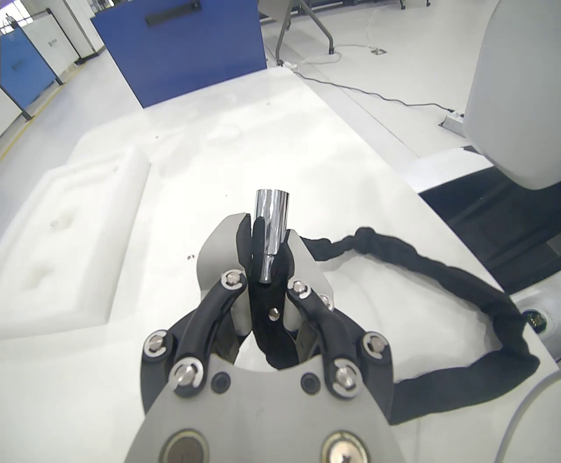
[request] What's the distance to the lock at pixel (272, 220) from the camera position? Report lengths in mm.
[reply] 111 mm
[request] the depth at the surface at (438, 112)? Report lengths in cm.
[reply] 131.3 cm
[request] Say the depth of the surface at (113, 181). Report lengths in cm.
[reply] 32.2 cm
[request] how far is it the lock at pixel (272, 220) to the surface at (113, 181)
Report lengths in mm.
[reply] 333 mm
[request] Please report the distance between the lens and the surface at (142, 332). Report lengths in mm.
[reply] 213 mm
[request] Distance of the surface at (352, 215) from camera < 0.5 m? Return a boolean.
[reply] True
